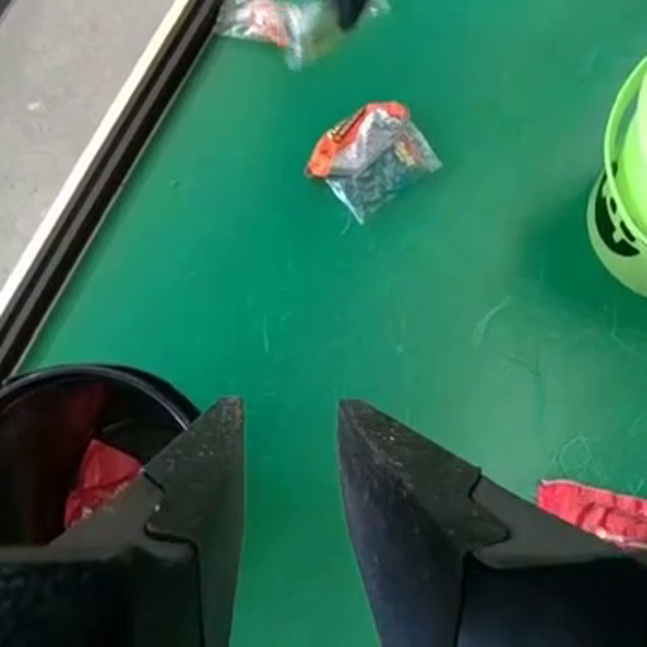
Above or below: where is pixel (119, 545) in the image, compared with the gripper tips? below
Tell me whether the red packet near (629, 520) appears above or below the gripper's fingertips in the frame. below
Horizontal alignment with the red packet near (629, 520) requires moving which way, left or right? right
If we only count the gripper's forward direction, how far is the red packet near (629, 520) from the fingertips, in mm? 181 millimeters
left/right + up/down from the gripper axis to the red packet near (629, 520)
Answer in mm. 210 millimeters right; 165 millimeters down
